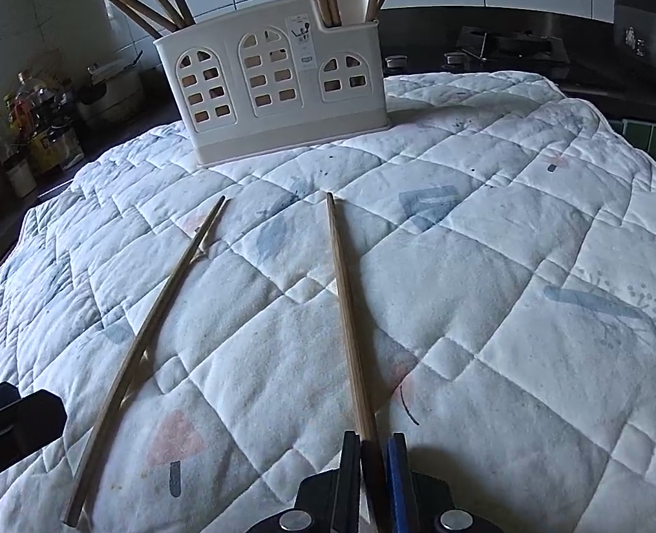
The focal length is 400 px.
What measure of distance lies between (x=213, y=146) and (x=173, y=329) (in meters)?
0.23

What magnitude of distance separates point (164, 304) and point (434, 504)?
18.0cm

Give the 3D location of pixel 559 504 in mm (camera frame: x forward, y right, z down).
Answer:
(92, 72, 71)

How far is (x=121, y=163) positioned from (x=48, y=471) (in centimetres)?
48.2

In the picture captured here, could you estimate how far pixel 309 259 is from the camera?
217mm

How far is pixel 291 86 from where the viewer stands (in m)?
0.33

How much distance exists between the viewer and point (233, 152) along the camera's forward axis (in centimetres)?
37.0

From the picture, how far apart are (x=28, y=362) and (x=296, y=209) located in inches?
8.38

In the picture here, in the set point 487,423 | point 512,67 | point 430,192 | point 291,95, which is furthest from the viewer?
point 512,67

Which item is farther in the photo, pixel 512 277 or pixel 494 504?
pixel 512 277

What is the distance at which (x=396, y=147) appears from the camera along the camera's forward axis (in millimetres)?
319

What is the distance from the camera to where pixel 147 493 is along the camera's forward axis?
0.405ft

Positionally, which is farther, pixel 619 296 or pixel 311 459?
pixel 619 296

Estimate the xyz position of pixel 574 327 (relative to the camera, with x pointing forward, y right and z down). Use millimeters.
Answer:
(144, 104, 22)

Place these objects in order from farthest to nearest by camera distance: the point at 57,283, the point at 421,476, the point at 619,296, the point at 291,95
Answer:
the point at 291,95 → the point at 57,283 → the point at 619,296 → the point at 421,476

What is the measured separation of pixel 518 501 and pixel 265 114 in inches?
13.66

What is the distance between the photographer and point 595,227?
0.20 metres

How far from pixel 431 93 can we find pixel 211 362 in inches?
16.09

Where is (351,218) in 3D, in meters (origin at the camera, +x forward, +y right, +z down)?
(0.241, 0.014, -0.030)

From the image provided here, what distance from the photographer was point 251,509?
0.11 meters

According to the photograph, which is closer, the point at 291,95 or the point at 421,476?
the point at 421,476

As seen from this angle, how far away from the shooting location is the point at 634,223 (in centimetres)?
19.3

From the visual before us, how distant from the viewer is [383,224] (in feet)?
0.75
